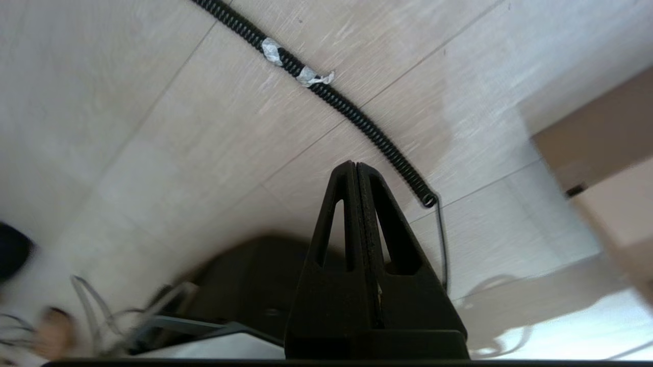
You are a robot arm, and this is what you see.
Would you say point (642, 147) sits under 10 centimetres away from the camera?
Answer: no
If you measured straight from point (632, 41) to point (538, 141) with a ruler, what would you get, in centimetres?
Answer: 13.0 centimetres
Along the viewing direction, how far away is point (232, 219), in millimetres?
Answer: 625 millimetres
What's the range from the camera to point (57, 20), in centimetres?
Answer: 47.3 centimetres
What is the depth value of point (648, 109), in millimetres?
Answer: 314 millimetres
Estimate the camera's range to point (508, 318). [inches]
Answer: 24.6 inches
